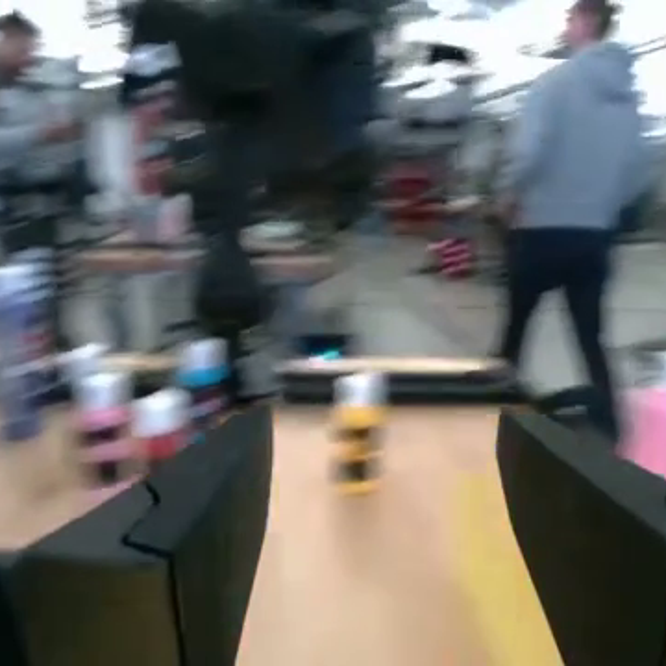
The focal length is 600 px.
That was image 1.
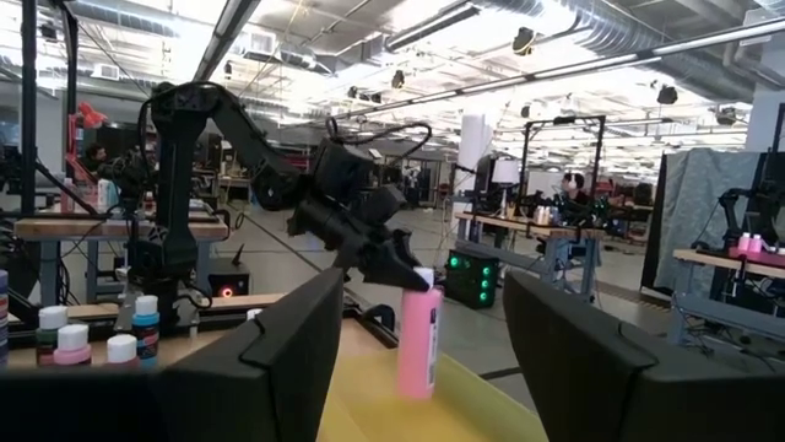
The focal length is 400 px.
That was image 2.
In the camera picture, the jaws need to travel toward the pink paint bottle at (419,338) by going down.
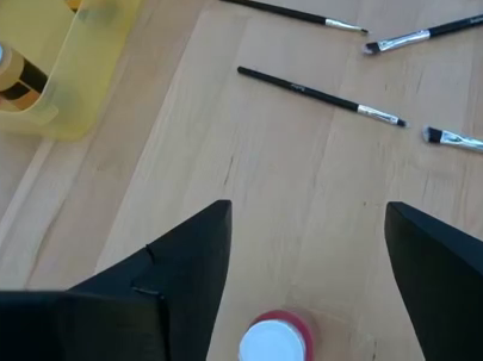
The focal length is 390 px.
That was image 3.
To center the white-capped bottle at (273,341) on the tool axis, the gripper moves 9 mm to the left and 72 mm down.
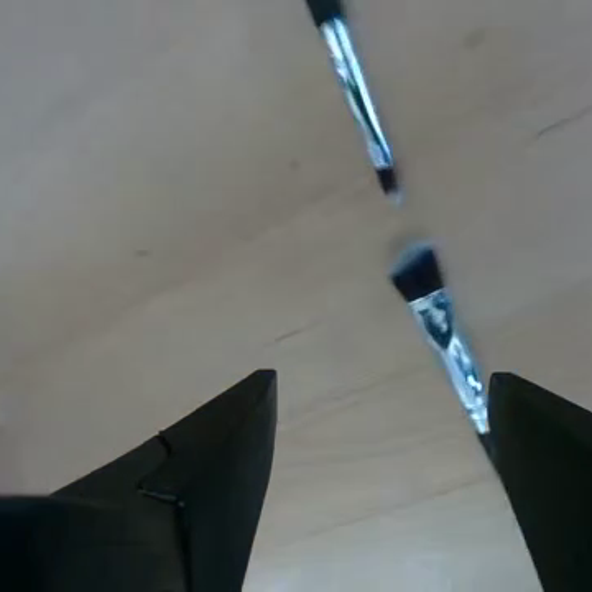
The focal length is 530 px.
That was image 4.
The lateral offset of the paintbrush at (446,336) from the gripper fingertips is 19 mm to the right.
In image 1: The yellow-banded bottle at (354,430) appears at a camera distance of 492 mm.
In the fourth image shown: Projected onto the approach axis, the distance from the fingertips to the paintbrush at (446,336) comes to 28 mm.
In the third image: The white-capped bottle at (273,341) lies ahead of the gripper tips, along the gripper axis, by 25 mm.
